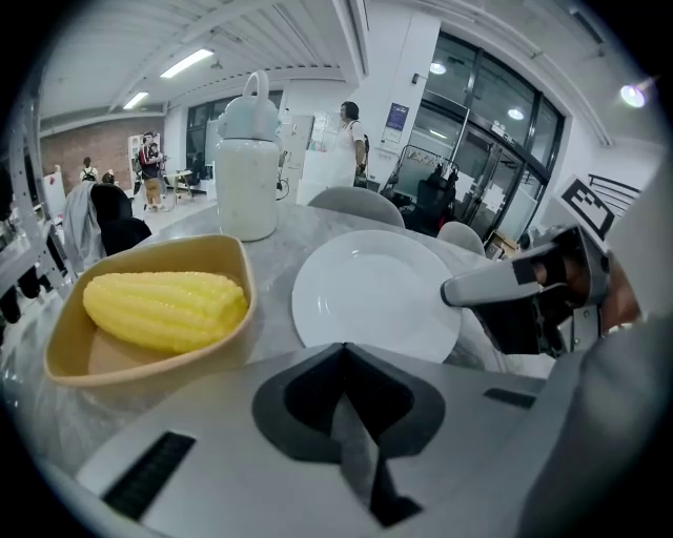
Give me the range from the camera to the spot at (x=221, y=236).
12.4 cm
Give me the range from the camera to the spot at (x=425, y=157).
223.6 cm
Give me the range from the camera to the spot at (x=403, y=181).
261.5 cm
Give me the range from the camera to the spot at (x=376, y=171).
253.1 cm
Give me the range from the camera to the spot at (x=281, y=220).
28.8 cm
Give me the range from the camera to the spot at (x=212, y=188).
289.0 cm
